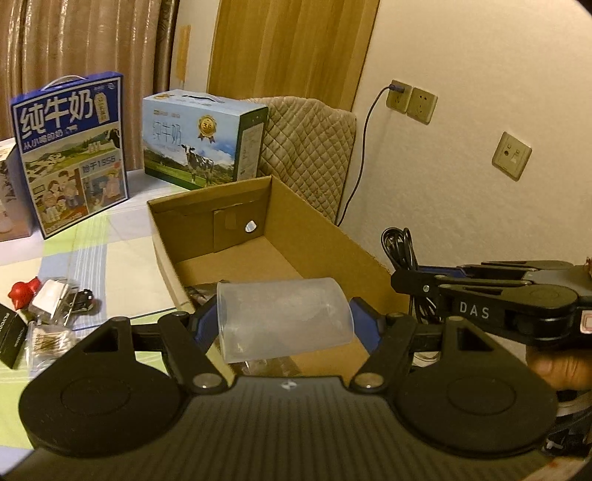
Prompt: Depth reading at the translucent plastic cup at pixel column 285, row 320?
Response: 5.1 inches

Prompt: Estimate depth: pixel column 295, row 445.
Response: 1.6 inches

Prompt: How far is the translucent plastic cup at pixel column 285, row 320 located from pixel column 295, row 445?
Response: 3.5 inches

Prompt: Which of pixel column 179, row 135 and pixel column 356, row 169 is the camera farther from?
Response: pixel column 356, row 169

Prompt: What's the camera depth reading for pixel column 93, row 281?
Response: 14.2 inches

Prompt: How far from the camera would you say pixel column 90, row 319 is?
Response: 12.2 inches

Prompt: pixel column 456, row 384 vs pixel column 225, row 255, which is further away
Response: pixel column 225, row 255

